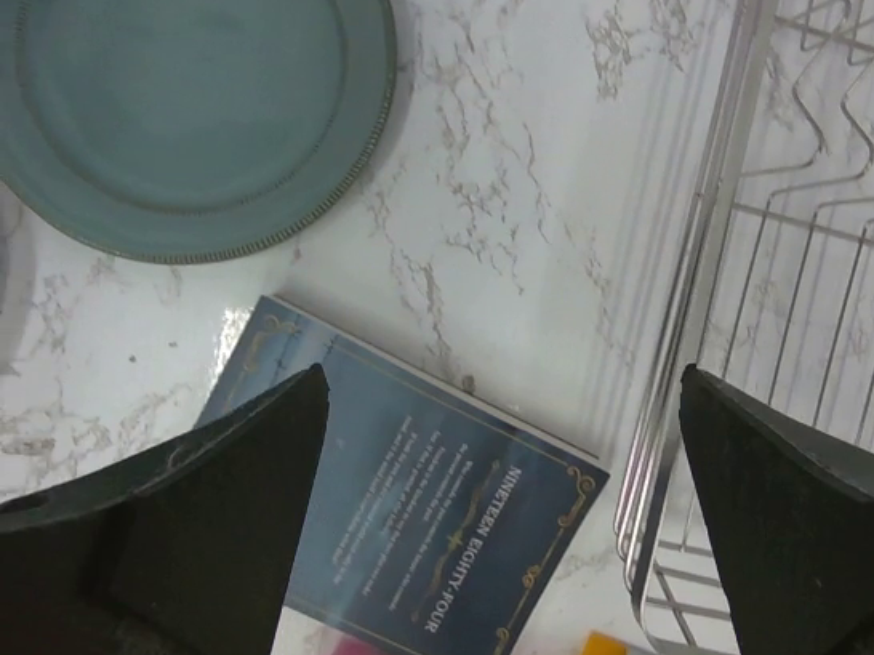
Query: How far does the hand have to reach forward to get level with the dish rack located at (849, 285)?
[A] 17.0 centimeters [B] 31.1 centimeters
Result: A
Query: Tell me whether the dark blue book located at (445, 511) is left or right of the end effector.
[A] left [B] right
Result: A
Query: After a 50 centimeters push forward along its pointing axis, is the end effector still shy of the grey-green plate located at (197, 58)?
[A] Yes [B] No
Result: B
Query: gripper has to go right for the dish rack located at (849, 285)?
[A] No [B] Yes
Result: B
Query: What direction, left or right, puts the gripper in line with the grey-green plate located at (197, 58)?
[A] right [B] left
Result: B
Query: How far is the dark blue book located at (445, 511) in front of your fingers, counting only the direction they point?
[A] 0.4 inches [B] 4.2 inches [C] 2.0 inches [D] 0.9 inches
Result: C
